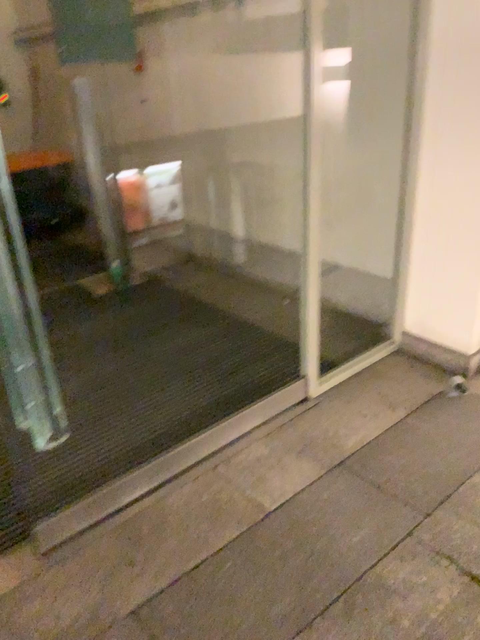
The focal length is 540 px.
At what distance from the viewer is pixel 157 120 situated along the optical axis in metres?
3.84

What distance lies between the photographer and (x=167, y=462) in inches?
75.4

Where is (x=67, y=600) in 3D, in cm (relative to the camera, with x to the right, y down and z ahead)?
(-50, 83, 155)

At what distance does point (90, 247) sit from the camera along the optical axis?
15.1 ft

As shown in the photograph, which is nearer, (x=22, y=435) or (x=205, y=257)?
(x=22, y=435)

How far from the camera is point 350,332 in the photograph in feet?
9.61

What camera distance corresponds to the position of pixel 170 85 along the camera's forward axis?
3660mm

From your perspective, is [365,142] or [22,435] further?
[365,142]

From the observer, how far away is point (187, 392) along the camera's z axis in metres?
2.50

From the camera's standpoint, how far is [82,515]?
1.75 m

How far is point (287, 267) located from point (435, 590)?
7.33ft

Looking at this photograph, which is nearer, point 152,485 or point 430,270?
point 152,485

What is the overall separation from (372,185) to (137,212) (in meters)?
2.15

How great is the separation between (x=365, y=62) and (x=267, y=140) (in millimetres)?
790

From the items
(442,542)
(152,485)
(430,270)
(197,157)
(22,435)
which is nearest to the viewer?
(442,542)

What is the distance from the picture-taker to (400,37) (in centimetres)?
248

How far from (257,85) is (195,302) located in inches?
53.5

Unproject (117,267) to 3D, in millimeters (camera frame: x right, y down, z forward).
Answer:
(-844, -316, 3723)

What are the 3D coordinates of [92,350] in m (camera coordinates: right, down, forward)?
(-0.79, 0.20, 2.91)

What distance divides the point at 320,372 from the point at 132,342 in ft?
3.50

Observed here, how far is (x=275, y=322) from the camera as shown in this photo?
3.11 metres

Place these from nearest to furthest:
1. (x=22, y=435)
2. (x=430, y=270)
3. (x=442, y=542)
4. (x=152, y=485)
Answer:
1. (x=442, y=542)
2. (x=152, y=485)
3. (x=22, y=435)
4. (x=430, y=270)

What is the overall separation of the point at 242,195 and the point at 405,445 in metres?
2.06
